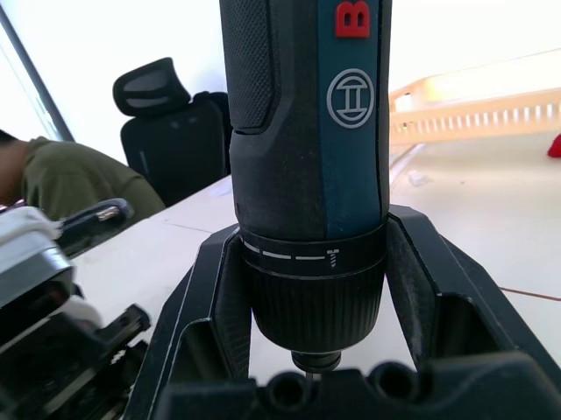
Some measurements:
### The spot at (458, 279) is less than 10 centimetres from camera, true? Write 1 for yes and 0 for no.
1

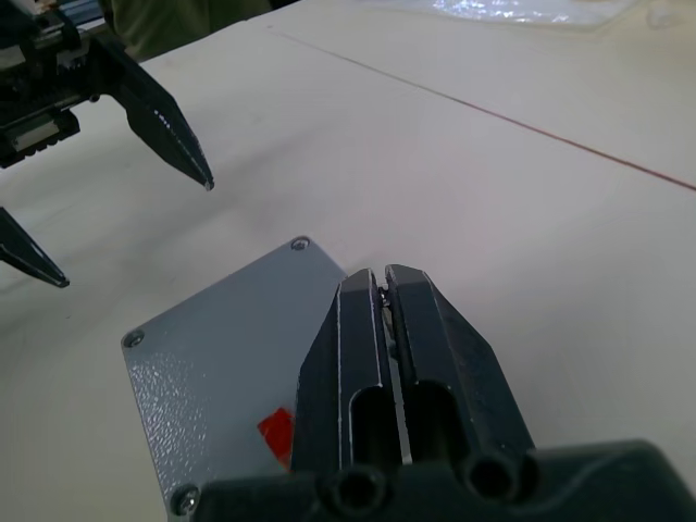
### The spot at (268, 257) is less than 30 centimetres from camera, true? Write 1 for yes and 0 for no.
1

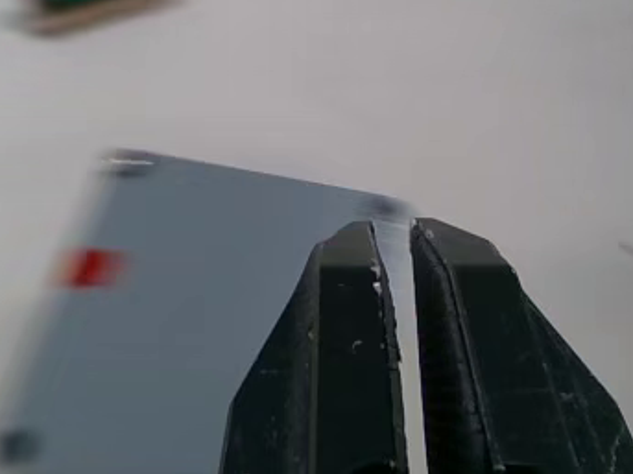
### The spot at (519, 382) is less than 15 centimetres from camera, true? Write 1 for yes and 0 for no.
1

